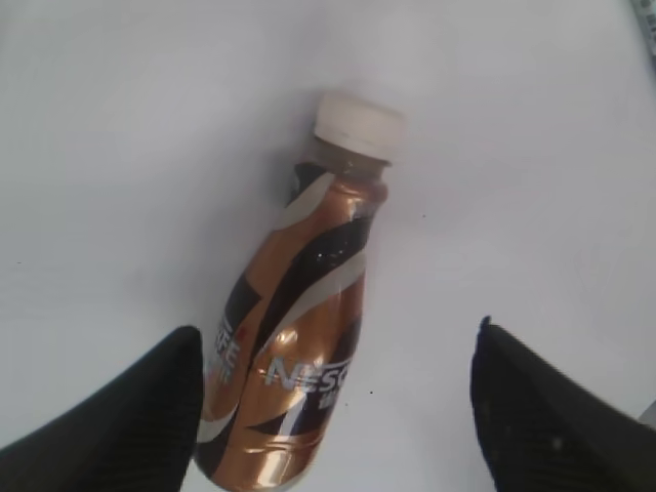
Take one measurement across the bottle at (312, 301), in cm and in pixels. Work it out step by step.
Actual size ≈ 5.0 cm
Edges: (240, 277), (360, 317)
Size in pixels = sqrt((360 - 240)^2 + (317 - 277)^2) = 126 px
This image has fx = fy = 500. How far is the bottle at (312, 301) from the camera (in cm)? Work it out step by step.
Distance = focal length * actual size / size in pixels = 500 * 5.0 / 126 = 19.8 cm
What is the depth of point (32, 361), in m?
0.248
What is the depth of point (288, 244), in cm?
19.0
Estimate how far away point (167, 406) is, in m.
0.097
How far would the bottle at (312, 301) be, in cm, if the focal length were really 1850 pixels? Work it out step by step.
Distance = focal length * actual size / size in pixels = 1850 * 5.0 / 126 = 73.4 cm
